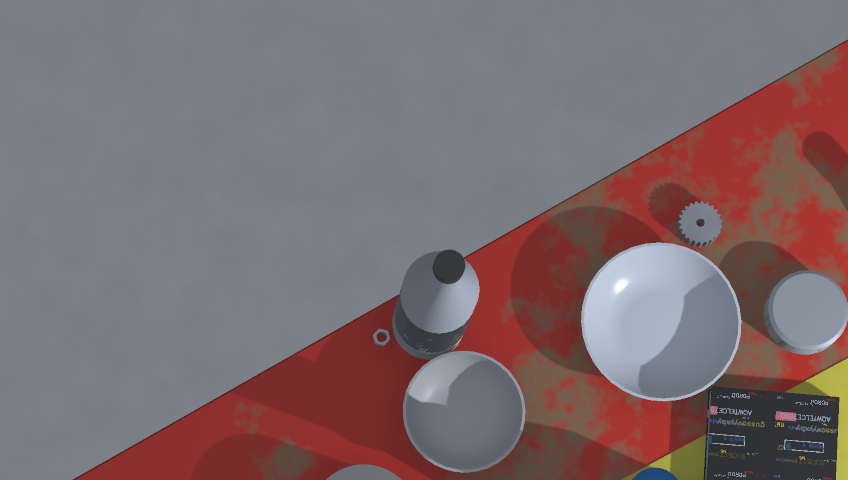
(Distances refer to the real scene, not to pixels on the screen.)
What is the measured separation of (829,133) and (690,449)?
37.8cm

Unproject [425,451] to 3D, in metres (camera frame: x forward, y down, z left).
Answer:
(2.975, 0.218, -0.002)

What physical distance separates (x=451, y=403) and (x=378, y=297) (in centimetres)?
71.0

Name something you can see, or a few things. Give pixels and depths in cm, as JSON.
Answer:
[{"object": "bottle", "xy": [435, 304], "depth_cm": 280.9}, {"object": "can", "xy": [806, 312], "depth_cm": 302.1}]

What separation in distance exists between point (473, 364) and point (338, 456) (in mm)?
169

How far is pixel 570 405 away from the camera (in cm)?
301.9

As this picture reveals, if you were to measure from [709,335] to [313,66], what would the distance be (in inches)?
36.01

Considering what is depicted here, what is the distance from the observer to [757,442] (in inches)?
118.13

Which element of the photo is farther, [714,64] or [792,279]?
[714,64]

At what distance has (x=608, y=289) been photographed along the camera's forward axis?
303.2 cm

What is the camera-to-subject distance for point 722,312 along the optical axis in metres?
3.031

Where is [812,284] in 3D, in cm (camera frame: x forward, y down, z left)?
(302.8, 4.7, -40.7)

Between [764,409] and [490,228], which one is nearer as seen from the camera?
[764,409]

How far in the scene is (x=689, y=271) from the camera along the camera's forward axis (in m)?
3.040

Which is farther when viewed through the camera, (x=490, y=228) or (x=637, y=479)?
(x=490, y=228)

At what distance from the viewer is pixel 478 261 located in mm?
3046

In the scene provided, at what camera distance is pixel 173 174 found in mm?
3723

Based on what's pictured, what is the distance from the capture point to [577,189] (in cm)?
375.3
